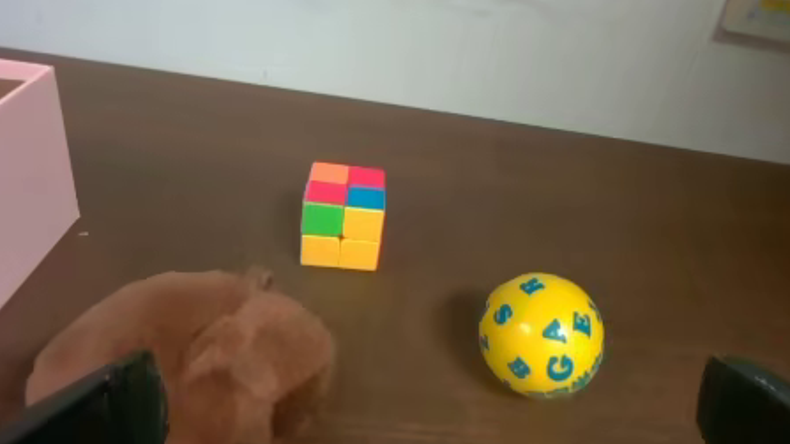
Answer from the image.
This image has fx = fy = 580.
1. Using column numbers that increase to the right, is the column of the ball the bigger number compared with the multicoloured puzzle cube at 343,200?
Yes.
2. Viewed upside down, would the toy look higher in the photo than the multicoloured puzzle cube at 343,200?
Yes.
3. If a scanner moves across this frame right to left, which of the multicoloured puzzle cube at 343,200 or the ball gets scanned earlier?
The ball.
4. If a cord tied at the lens exactly reached the multicoloured puzzle cube at 343,200, would it be too short for the toy?
No.
5. When the toy is dragged toward the photo's centre, which side of it trails, left or right?
Left.
6. Which is nearer to bumping into the bottom border of the picture: the ball or the multicoloured puzzle cube at 343,200?
The ball.
